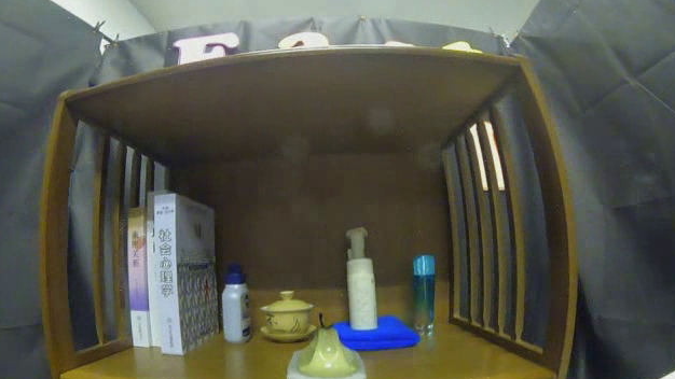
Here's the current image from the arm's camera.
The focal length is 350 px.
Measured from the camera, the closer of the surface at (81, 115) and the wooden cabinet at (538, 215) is the surface at (81, 115).
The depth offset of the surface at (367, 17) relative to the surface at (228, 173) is 30.0 in.
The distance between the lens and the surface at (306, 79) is 16.0 in.
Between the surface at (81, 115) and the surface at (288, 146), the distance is 13.9 in.
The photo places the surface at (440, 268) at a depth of 24.9 in.
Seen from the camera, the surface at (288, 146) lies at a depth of 24.7 in.
